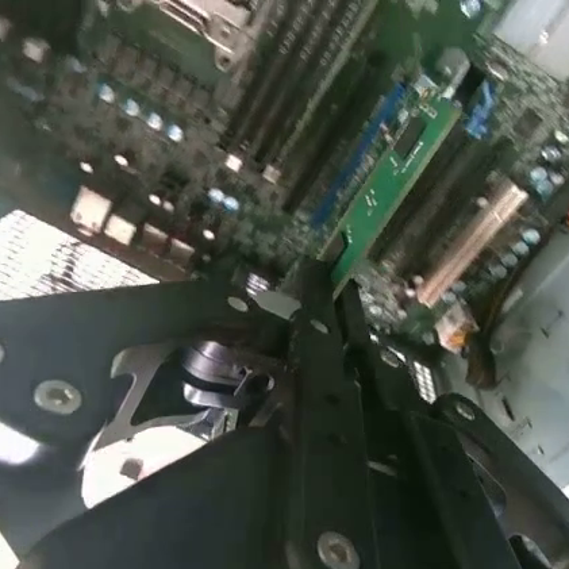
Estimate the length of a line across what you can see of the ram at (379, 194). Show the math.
Real size ≈ 5.3 cm
Edges: (334, 262), (442, 100)
Apparent size = sqrt((442 - 334)^2 + (262 - 100)^2) = 195 px
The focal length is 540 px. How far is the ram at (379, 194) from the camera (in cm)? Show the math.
Depth = focal length * real size / apparent size = 540 * 5.3 / 195 = 14.7 cm
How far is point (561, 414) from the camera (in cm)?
24.7
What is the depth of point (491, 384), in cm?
30.2
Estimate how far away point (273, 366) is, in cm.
11.7
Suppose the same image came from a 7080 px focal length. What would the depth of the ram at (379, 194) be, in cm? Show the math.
Depth = focal length * real size / apparent size = 7080 * 5.3 / 195 = 192.4 cm
